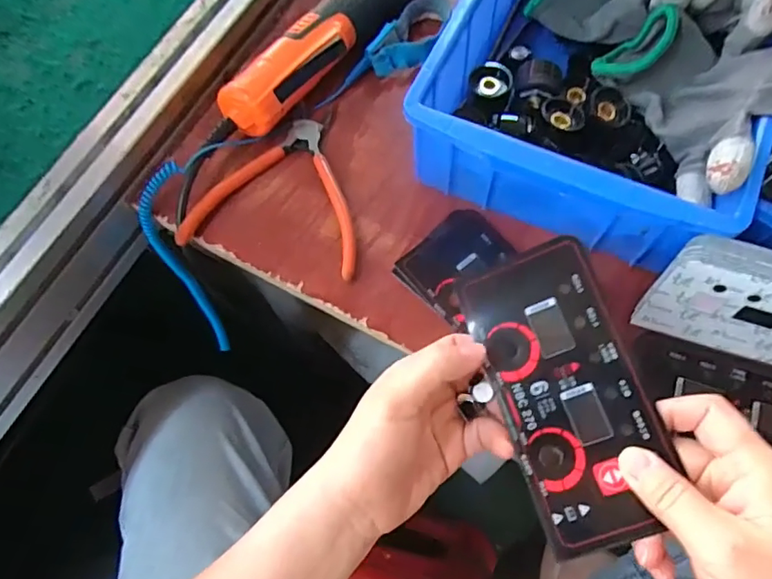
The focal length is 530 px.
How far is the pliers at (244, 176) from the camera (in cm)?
38.4
